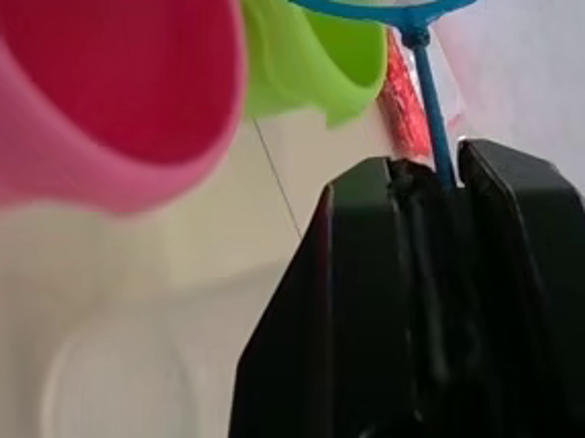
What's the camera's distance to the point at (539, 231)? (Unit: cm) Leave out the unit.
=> 7
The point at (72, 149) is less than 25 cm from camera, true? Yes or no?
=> yes
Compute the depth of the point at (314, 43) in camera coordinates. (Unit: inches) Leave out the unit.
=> 11
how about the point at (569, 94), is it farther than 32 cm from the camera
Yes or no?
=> yes
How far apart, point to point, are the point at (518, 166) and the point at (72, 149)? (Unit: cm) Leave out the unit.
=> 11
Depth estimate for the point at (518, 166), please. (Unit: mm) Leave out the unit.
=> 78
